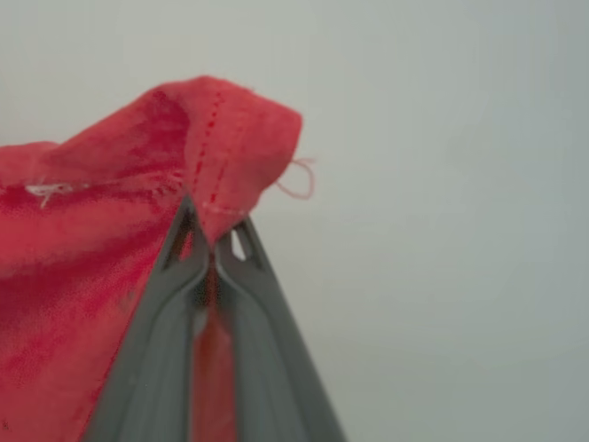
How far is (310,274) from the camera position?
0.32 meters

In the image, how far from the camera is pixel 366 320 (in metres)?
0.33

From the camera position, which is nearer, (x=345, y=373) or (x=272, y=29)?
(x=272, y=29)

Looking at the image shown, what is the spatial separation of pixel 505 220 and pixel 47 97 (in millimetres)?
330

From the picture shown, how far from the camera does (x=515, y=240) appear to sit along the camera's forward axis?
0.999ft

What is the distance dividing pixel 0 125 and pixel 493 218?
1.201 ft

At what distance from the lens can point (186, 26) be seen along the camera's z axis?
27.5 centimetres

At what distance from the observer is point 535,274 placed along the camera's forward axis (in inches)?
12.25

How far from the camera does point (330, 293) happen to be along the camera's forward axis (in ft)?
1.07

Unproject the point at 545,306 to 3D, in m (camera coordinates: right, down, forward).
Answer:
(0.159, 0.054, 0.317)

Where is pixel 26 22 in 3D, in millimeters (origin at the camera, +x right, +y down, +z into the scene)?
(-198, -148, 280)

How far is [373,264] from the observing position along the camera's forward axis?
31.8cm

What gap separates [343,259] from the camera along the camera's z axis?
0.32 m

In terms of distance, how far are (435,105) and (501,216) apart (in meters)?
0.08

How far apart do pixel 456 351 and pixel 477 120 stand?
0.518ft

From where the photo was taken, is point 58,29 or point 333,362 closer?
point 58,29

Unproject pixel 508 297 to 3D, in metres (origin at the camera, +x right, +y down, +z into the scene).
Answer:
(0.136, 0.048, 0.317)

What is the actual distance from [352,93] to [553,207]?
13.9cm

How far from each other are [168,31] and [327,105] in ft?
0.39

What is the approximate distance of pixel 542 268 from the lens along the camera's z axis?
309 mm

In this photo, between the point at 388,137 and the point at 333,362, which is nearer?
the point at 388,137
